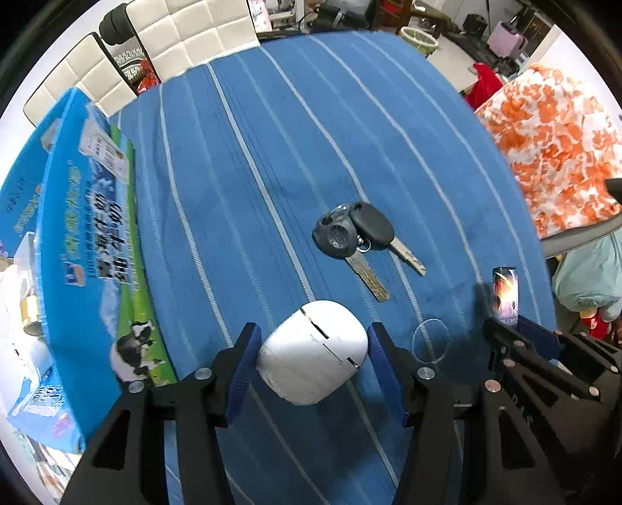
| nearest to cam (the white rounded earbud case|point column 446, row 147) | the white rounded earbud case |
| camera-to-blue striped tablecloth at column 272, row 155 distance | 6.9 in |
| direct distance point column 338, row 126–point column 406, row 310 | 6.4 in |
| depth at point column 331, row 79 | 7.5 in |
